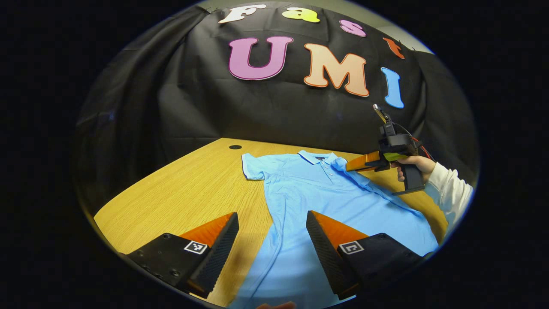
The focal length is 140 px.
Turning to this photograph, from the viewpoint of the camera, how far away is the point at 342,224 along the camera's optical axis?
104 mm

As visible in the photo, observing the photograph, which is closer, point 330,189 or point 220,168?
point 330,189

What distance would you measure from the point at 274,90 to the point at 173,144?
62.0cm

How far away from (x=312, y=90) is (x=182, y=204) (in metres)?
0.639

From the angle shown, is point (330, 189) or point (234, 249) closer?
point (234, 249)

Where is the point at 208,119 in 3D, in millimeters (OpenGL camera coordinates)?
(-333, 215, -608)

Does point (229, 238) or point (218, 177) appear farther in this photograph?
point (218, 177)

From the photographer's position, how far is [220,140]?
627mm

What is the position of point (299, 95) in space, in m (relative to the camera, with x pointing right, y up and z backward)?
(0.108, 0.310, -0.539)

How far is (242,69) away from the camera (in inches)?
19.53

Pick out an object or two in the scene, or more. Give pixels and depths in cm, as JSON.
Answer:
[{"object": "black cloth wall", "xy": [257, 111], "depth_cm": 58.8}, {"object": "wooden worktop", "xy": [188, 189], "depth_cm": 25.6}, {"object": "light blue polo shirt", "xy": [326, 193], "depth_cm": 28.8}]

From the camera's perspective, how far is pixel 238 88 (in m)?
0.543

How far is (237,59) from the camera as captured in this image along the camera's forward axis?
468 millimetres

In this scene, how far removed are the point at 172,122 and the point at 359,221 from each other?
87.6 centimetres

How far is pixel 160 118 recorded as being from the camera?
0.565 metres

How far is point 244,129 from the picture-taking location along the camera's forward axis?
2.063 feet

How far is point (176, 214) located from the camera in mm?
176

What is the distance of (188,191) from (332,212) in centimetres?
29.9
